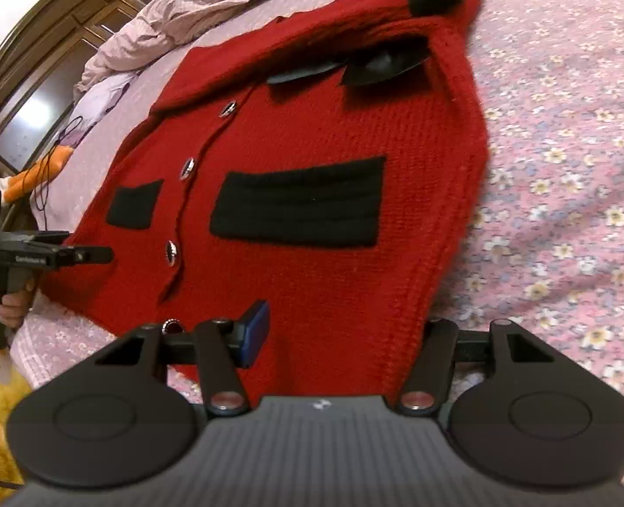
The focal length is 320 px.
[INFO] measured depth of the spot at pixel column 97, row 284 (cm): 28.2
[INFO] deeper object, the spot at pixel column 525, row 180 vs the spot at pixel column 292, row 41: spot at pixel column 292, row 41
[INFO] Euclidean distance the spot at pixel column 137, row 4 to the spot at pixel column 292, row 41 (cm): 161.1
[INFO] spatial distance the spot at pixel column 525, row 180 to the spot at pixel column 96, row 110 (cm): 109.9
[INFO] distance from the spot at pixel column 403, row 301 to the spot at pixel column 228, row 133 (cm): 20.6
